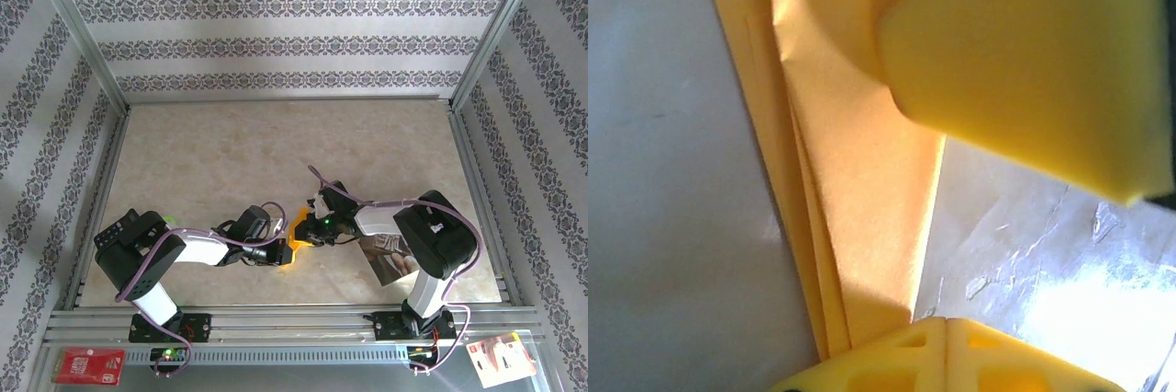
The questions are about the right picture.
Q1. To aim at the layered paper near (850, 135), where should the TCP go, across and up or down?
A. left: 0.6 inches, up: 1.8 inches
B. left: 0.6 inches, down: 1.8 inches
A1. A. left: 0.6 inches, up: 1.8 inches

